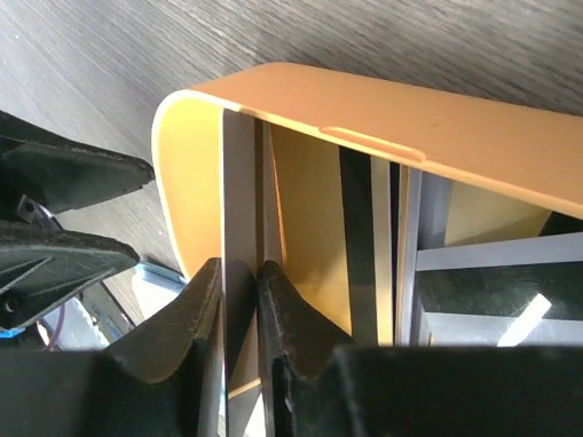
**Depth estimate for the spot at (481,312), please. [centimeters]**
Approximately 13 cm

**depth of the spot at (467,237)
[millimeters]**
Approximately 125 mm

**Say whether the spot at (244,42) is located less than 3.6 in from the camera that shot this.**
No

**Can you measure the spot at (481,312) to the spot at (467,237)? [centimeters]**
Approximately 2 cm

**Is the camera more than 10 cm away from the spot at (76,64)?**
Yes

